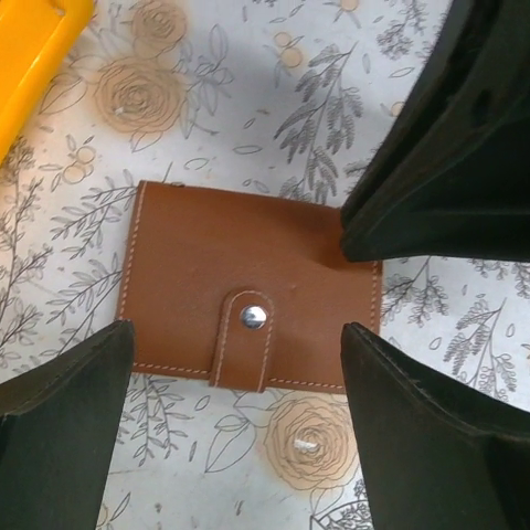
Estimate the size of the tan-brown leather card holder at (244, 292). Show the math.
Physical size ~ 10.3 cm
Edges: (123, 276), (379, 309)
Apparent size = sqrt((379 - 123)**2 + (309 - 276)**2) = 258 px
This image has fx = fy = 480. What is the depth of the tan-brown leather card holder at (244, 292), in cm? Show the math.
Distance from the camera = focal length * physical size / apparent size = 480 * 10.3 / 258 = 19.2 cm
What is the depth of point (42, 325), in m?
0.193
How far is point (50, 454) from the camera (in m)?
0.086
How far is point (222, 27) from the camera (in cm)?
23.4
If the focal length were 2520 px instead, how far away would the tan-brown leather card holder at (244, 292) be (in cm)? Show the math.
Distance from the camera = focal length * physical size / apparent size = 2520 * 10.3 / 258 = 100.6 cm
